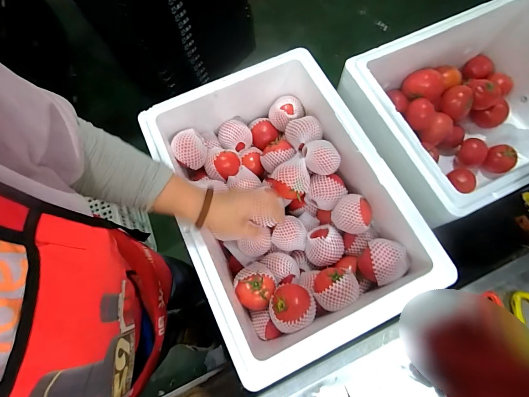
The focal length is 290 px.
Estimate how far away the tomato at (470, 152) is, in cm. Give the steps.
Edge pixels: (456, 152), (487, 152)
Physical size ~ 7.7 cm
Size in pixels = 487 - 456 = 31 px
Depth = focal length * physical size / size in pixels = 290 * 7.7 / 31 = 72.0 cm
